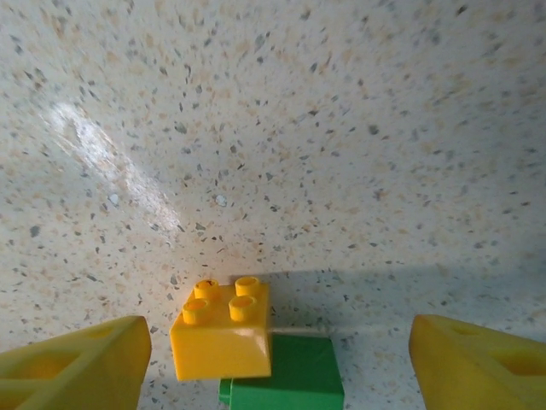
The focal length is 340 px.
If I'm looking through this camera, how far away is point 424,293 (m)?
0.136m.

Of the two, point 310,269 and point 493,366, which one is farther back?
Point 310,269.

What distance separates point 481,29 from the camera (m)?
0.114m.

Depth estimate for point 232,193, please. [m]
0.128m.

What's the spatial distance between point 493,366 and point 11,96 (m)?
0.166m.

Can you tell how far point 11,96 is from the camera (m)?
0.121m.

